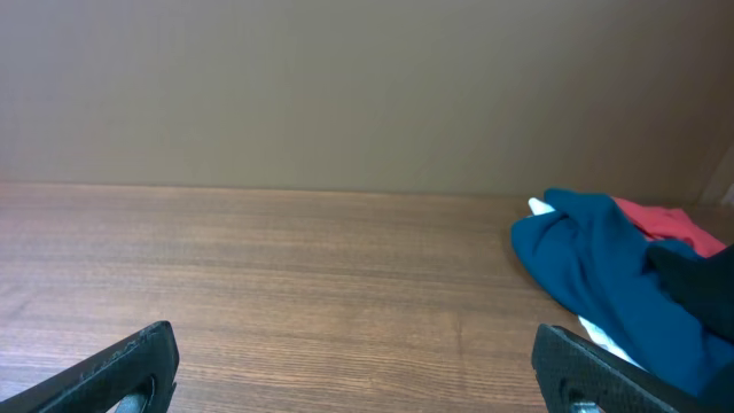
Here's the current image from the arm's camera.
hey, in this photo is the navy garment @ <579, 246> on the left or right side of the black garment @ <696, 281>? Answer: Left.
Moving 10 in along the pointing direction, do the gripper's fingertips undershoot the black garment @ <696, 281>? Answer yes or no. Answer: No.
